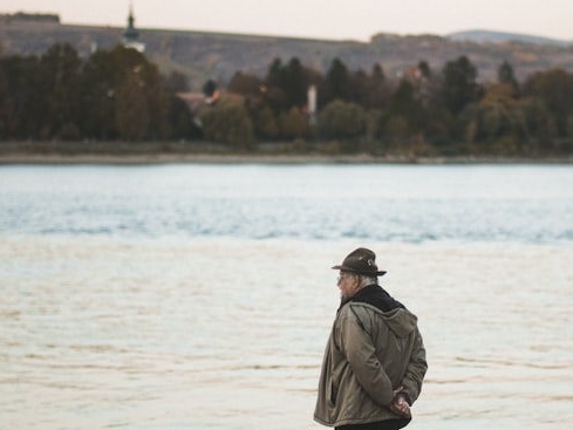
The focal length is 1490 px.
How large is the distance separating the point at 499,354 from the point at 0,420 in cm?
1037

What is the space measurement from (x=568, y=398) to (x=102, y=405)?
262 inches

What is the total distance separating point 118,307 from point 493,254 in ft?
79.1

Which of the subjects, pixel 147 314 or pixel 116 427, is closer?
pixel 116 427

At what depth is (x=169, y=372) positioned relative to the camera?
24.3 meters

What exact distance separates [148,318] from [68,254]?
21.7 meters

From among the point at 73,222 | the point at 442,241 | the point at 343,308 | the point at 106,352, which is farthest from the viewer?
the point at 73,222

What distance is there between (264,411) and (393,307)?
10.3m

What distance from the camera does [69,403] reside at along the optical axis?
20.9 m

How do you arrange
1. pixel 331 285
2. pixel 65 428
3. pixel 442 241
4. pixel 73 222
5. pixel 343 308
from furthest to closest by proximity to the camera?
pixel 73 222
pixel 442 241
pixel 331 285
pixel 65 428
pixel 343 308

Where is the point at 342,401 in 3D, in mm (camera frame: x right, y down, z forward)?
(389, 1289, 10307)

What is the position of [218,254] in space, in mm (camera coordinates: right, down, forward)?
(-2519, 1480, 55571)

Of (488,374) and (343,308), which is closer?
(343,308)

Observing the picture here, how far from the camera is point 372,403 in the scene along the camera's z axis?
404 inches

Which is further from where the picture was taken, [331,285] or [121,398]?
[331,285]

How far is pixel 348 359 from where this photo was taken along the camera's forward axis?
10.1 m

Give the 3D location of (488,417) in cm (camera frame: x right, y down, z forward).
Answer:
(269, 270, 1979)

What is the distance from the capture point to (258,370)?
80.2 ft

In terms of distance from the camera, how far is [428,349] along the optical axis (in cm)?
2743

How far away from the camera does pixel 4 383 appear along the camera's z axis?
22762 millimetres

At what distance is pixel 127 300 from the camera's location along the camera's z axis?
1463 inches

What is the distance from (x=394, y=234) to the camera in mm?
69678

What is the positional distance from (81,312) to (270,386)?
1213cm
